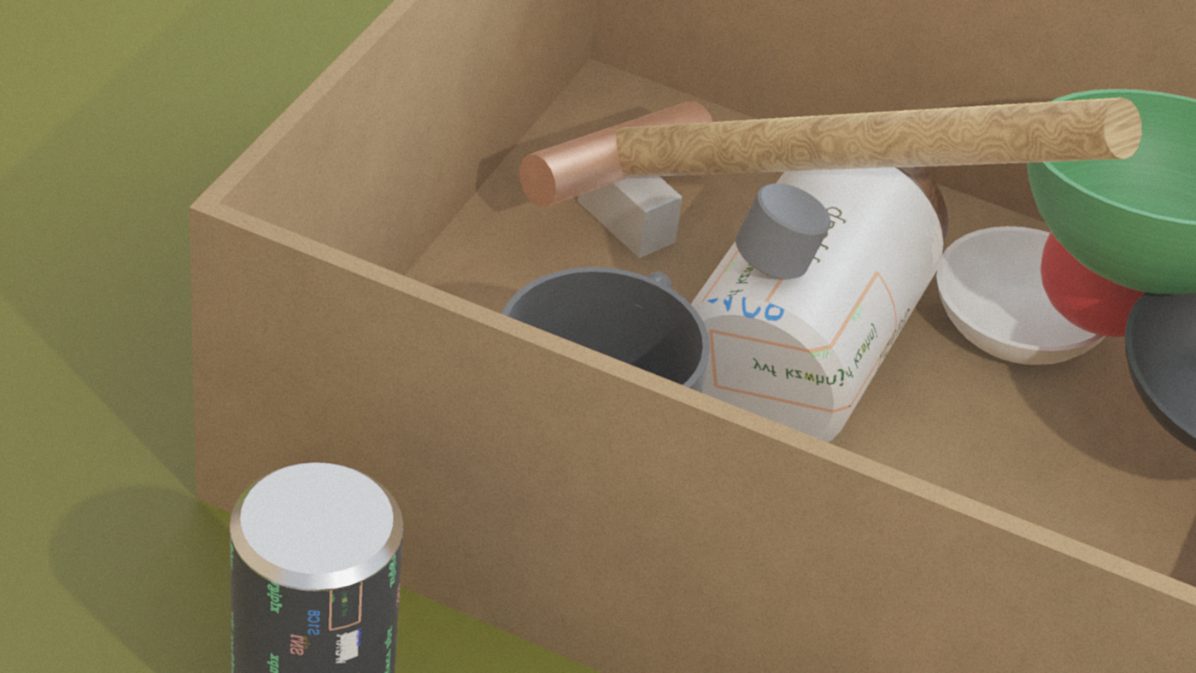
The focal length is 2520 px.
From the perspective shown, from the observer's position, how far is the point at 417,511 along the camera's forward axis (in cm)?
106.7

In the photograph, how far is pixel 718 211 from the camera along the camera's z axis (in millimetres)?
1309

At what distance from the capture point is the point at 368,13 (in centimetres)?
141.4

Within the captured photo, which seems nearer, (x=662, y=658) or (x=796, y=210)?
(x=662, y=658)

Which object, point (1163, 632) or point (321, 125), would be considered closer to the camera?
point (1163, 632)

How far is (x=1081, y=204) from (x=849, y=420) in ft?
0.572

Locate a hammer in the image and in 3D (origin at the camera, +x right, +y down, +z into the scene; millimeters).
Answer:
[831, 143], at (106, -87, 1138)

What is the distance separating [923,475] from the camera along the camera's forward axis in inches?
46.43

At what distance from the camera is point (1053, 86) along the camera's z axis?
4.180 feet

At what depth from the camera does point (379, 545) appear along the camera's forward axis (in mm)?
955

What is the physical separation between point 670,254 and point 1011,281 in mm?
174

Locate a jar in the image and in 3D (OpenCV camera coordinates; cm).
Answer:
[829,310], at (10.4, -1.2, 113.2)

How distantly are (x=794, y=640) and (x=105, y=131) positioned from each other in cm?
50.9

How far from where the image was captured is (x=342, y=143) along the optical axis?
111.5cm

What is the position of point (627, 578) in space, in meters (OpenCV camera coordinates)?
(0.012, 0.099, 1.033)

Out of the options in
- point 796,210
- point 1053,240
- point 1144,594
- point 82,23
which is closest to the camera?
point 1144,594

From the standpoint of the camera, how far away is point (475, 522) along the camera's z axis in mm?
1054

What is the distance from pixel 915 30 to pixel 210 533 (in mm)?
449

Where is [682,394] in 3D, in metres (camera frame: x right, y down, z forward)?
(0.032, 0.022, 0.962)
